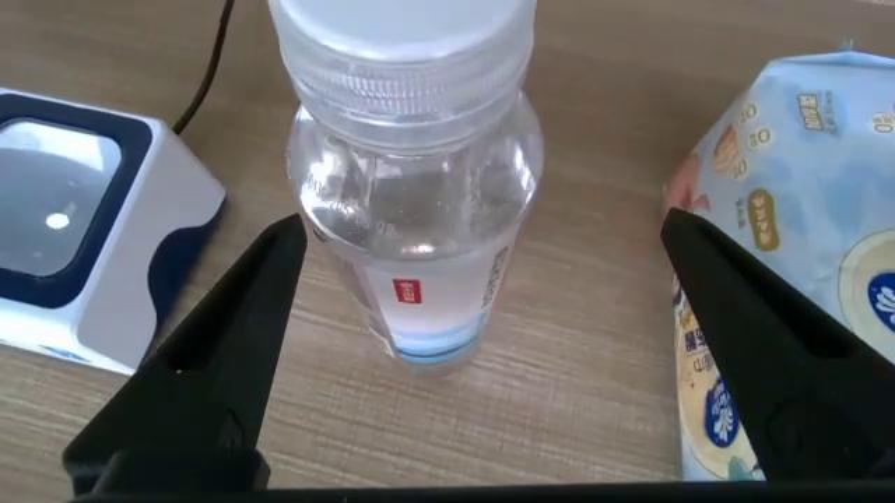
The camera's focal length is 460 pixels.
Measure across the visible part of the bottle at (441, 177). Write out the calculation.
Real span ≈ 5.5 cm
Edges: (294, 184), (541, 173)
Span in pixels = √((541 - 294)² + (184 - 173)²) = 247 px
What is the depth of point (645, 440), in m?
0.219
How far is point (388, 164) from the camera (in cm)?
8.7
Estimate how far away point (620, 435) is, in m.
0.219
